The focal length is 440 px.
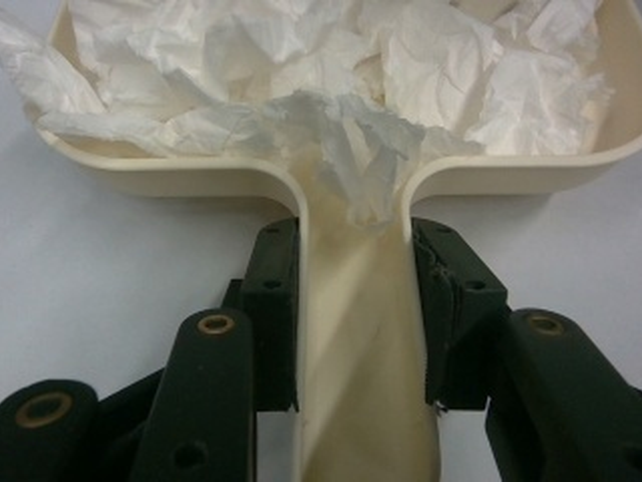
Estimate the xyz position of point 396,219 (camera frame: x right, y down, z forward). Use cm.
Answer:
(1.7, -0.5, 9.7)

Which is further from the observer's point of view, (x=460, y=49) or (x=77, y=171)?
(x=77, y=171)

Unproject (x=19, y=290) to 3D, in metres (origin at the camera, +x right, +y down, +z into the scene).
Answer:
(-0.094, 0.015, 0.133)

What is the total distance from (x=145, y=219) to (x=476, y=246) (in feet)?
0.35

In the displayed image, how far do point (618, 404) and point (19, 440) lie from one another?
0.231 feet

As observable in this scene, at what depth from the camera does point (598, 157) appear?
3.81 inches

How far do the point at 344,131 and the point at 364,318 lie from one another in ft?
0.13

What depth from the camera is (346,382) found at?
85 mm

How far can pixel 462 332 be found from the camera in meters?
0.07

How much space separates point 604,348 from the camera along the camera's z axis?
127 mm

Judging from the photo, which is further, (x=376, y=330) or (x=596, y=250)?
(x=596, y=250)

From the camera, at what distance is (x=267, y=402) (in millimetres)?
75

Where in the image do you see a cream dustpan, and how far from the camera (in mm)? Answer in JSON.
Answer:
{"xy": [636, 111], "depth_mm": 107}

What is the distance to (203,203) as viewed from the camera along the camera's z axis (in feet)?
0.47

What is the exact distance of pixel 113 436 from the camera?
0.06 m

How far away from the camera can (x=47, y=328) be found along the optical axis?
0.422 ft

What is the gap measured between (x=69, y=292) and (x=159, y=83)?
7.0 centimetres
